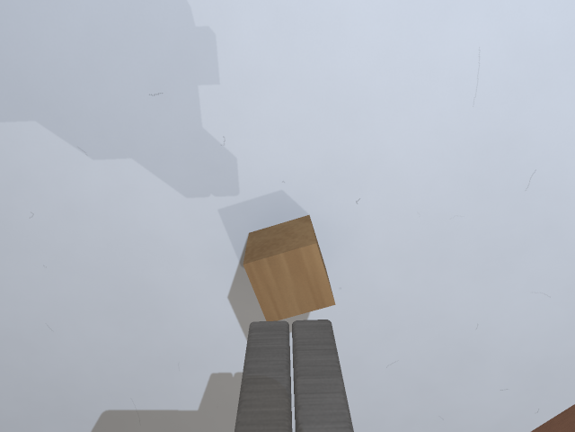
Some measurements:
Find the depth of the cube located at [287, 270]. A rough figure will do.
Answer:
That's 17 cm.
closer one? point [159, 232] / point [499, 409]
Answer:
Should be point [159, 232].
Kindly provide the distance between the cube located at [287, 270] and point [66, 176]. A rough figure will do.
Answer:
approx 13 cm
How far back from the lens is point [536, 307]? A rough figure will do.
Answer:
23 cm, roughly.
distance from camera to point [66, 176]? A rough figure will do.
Answer:
It's 18 cm away.
